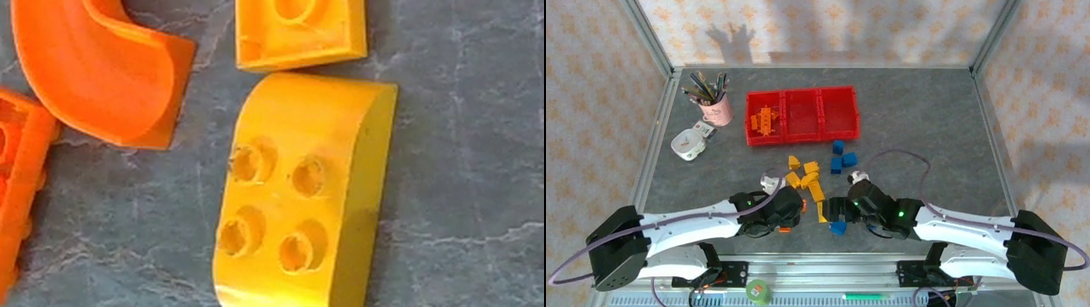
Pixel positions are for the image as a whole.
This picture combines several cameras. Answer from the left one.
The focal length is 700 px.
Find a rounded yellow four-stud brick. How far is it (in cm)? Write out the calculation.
Position in the image: (300, 211)
Edges: (224, 197), (377, 220)
Size in pixels = √((377 - 224)² + (220 - 197)²) = 155 px
Actual size ≈ 3.6 cm
Distance = focal length · actual size / size in pixels = 700 · 3.6 / 155 = 16.3 cm
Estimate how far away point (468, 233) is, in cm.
15.4
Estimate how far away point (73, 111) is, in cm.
19.3
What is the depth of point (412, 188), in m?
0.162
